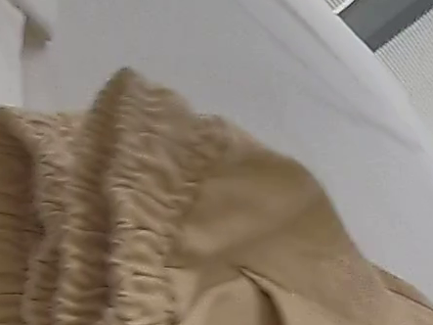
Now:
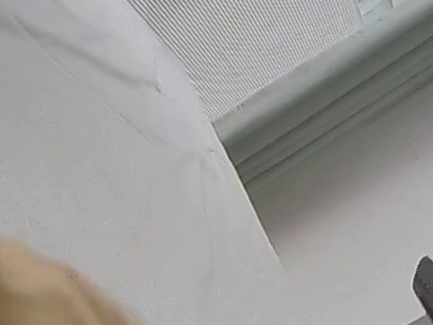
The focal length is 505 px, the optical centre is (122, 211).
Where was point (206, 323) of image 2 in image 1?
out of view
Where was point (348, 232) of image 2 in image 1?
out of view
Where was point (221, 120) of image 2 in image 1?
out of view
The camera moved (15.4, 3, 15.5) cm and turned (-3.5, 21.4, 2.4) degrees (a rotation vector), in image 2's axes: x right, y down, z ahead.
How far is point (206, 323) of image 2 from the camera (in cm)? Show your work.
In image 1: out of view, so can't triangulate
Estimated depth ≈ 49.2 cm
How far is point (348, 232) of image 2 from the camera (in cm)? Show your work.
In image 1: out of view, so can't triangulate
Estimated depth ≈ 179.7 cm
